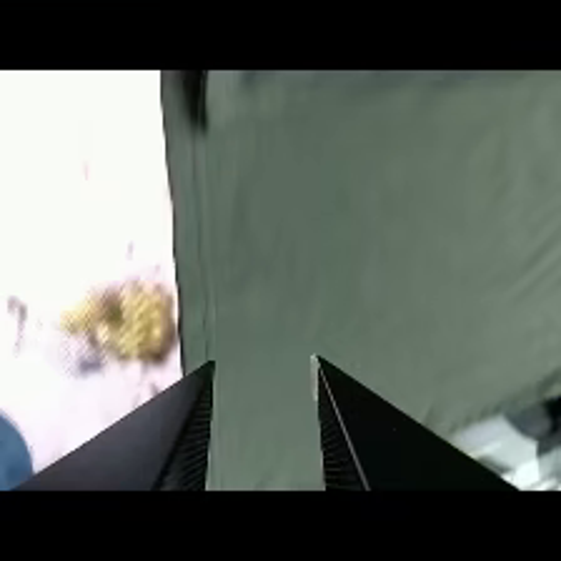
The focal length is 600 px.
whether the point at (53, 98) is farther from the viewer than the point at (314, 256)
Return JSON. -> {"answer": false}
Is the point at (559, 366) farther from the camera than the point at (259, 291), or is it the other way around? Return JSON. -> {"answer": "point at (559, 366)"}
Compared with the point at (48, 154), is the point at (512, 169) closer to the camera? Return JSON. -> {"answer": false}
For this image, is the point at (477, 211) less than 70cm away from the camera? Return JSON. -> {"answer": true}
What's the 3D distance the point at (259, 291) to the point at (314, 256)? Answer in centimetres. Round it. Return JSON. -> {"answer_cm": 4}
